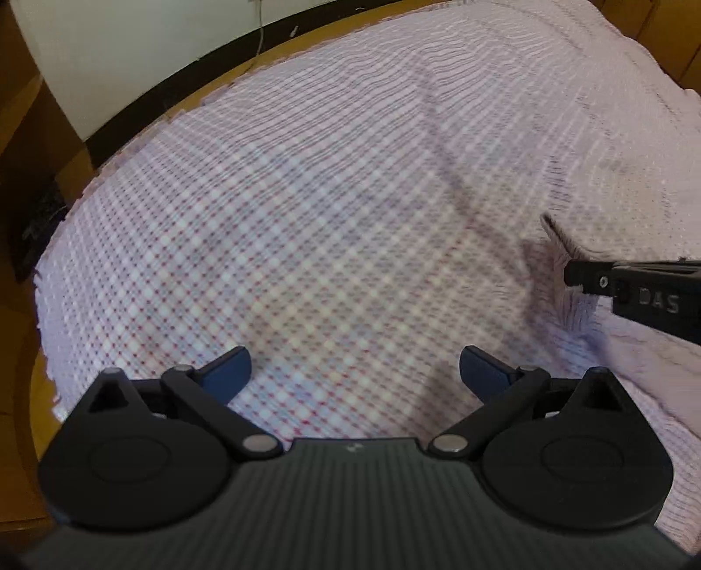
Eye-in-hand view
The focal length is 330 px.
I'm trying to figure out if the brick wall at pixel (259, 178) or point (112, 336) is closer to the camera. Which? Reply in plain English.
No brick wall in view, so I can't say.

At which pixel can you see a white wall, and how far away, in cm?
(153, 39), 80.7cm

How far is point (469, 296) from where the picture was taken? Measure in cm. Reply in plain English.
17.4cm, roughly.

